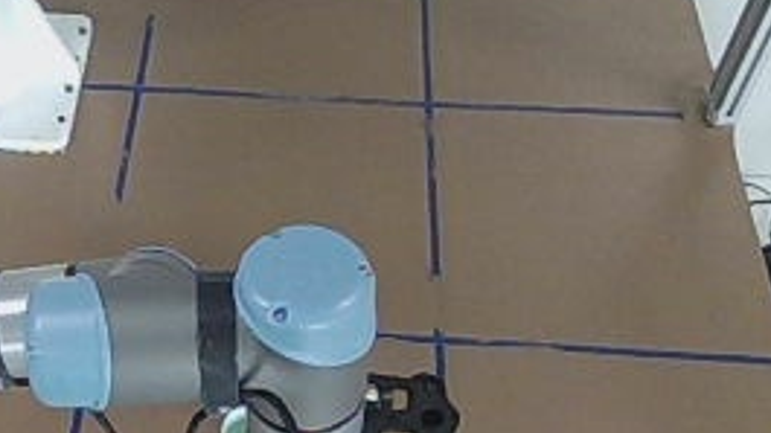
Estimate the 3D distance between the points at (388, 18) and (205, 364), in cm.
113.3
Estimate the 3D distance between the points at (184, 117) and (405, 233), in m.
0.347
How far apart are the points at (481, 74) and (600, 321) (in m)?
0.438
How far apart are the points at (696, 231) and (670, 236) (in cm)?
3.5
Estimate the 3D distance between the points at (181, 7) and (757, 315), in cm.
89.1
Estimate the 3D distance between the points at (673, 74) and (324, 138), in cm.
51.0
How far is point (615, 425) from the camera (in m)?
1.172
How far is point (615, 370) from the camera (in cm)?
121.4
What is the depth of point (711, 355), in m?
1.223
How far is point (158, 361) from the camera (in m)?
0.584
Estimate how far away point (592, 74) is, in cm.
150.4
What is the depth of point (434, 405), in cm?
70.1
